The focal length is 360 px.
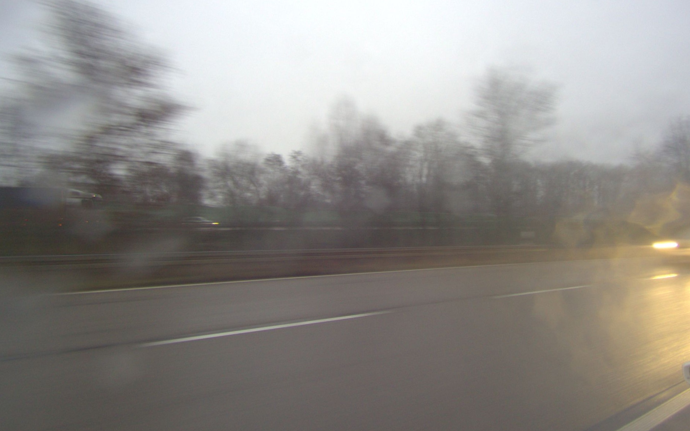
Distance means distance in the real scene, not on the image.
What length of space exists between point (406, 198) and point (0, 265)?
26.4 m

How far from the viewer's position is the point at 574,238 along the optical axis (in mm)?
17495

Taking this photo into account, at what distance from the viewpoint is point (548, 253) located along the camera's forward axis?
16.7 metres

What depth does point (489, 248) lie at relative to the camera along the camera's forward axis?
580 inches

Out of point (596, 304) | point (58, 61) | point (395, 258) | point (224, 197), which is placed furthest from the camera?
point (224, 197)

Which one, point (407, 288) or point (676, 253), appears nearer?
point (407, 288)

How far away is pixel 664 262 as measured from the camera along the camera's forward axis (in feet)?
49.4

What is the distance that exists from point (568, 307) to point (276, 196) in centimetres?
2601

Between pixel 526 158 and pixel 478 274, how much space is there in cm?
1246

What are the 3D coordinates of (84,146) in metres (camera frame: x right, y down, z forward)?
(-8.55, -2.17, 12.04)

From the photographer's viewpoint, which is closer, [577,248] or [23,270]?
[23,270]

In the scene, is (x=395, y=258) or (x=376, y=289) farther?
(x=395, y=258)

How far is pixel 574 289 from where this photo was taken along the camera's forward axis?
8.10 meters

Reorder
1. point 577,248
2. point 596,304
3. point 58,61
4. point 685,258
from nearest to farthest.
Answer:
1. point 58,61
2. point 596,304
3. point 685,258
4. point 577,248

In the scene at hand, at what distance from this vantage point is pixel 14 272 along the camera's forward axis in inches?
304

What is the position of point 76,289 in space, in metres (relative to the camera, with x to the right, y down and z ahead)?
(-5.42, 1.44, 7.37)

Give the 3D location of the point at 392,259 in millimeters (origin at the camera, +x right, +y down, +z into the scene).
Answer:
(1676, 1502, 12748)

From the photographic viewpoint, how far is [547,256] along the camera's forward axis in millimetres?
14822

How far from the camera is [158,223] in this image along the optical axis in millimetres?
13833

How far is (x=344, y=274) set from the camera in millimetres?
10070

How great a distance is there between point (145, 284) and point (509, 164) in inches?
745

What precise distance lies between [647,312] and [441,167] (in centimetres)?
2555

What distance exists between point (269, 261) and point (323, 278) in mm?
1923
